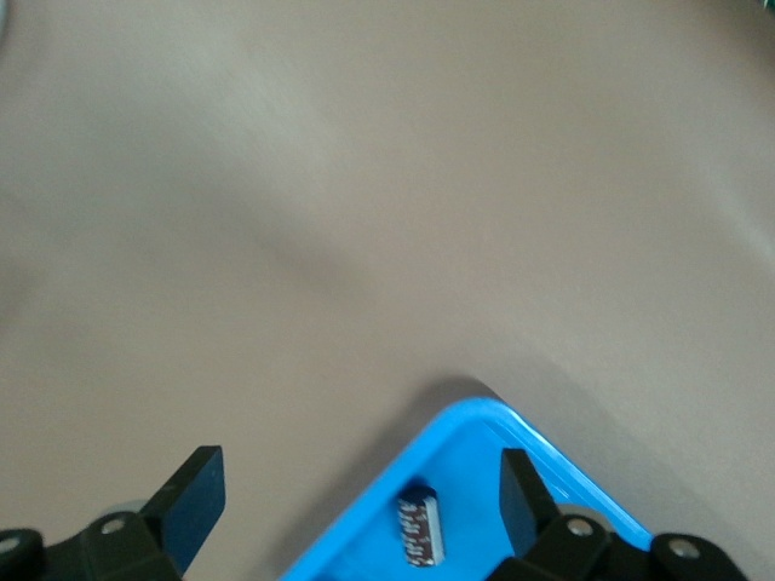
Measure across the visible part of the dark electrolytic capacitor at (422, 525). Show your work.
True span ≈ 2.7 cm
Opposite edges: (401, 528), (440, 524)
Span in pixels = √((440 − 401)² + (528 − 524)²) = 39 px
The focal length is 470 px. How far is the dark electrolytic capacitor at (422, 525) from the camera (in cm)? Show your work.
Depth = focal length × true span ÷ span in pixels = 470 × 2.7 ÷ 39 = 32.5 cm
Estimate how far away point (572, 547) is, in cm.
9.7
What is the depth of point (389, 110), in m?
0.33
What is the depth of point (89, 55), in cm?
33.0
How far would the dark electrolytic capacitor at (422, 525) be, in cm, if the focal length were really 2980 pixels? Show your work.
Depth = focal length × true span ÷ span in pixels = 2980 × 2.7 ÷ 39 = 206.3 cm
